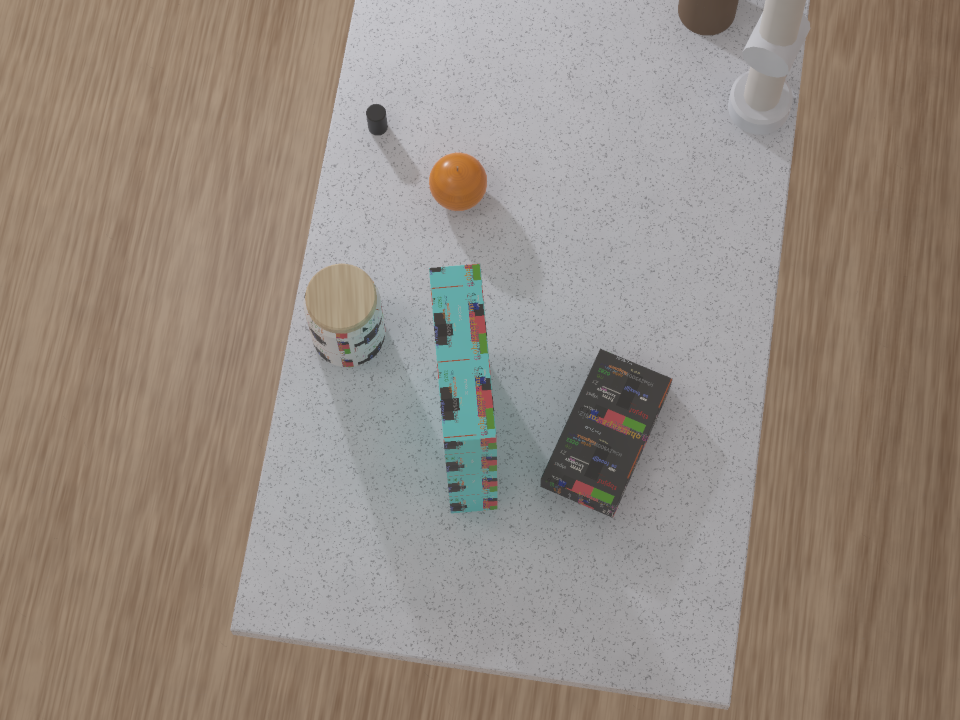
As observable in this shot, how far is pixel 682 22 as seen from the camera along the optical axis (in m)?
2.457

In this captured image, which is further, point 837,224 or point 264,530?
point 837,224

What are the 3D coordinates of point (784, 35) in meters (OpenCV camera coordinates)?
(0.337, -0.359, 2.203)

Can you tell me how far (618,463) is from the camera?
87.98 inches

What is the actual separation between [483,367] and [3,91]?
5.679ft

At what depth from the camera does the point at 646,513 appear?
2252mm

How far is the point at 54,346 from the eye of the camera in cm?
330.4

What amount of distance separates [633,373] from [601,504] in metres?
0.159

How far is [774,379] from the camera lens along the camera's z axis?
3.269m

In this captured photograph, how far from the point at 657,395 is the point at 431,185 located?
14.41 inches

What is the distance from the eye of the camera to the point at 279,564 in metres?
2.237

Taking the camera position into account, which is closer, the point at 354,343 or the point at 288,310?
the point at 354,343

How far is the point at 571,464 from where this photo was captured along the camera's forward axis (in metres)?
2.235

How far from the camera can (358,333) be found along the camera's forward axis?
2217 millimetres

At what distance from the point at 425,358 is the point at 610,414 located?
0.229 metres

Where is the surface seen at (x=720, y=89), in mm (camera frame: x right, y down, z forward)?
(293, -330, 2427)

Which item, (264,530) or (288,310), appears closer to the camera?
(264,530)
